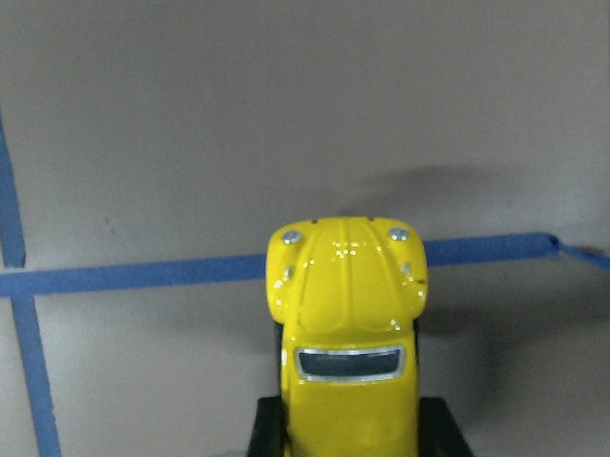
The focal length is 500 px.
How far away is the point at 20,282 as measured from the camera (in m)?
0.21

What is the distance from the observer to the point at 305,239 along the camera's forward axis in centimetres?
14.9

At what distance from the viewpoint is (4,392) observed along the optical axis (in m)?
0.22

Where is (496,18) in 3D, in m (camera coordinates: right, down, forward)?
(0.070, -0.076, 0.182)

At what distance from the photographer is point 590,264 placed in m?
0.19

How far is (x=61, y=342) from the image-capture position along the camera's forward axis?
0.700ft

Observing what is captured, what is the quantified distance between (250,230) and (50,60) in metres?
0.10

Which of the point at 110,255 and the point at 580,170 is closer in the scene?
the point at 580,170

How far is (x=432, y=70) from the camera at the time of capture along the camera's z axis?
18.7cm

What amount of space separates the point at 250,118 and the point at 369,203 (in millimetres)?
56

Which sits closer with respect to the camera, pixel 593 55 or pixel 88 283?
pixel 593 55

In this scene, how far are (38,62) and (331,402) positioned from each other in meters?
0.17

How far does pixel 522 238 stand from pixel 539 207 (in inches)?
0.52

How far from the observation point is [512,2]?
0.595 ft

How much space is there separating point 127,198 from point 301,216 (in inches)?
2.76

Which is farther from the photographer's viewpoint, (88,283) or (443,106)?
(88,283)

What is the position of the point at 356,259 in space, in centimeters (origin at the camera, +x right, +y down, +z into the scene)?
(1.5, 0.9, 14.3)

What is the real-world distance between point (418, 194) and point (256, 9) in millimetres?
92

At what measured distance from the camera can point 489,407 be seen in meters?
0.20

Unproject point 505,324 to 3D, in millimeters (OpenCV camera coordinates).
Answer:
(79, 38, 196)

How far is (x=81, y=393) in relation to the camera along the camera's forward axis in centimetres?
21.6
